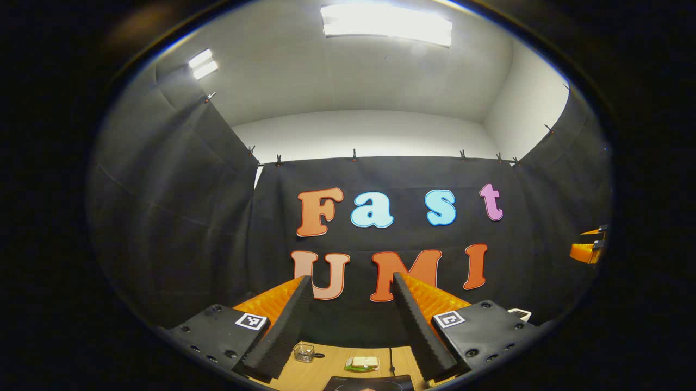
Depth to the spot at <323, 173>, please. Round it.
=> roughly 0.94m
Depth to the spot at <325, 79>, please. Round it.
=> roughly 1.64m
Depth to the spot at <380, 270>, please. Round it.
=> roughly 0.68m
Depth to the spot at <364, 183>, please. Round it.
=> roughly 0.88m
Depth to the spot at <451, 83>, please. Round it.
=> roughly 1.41m
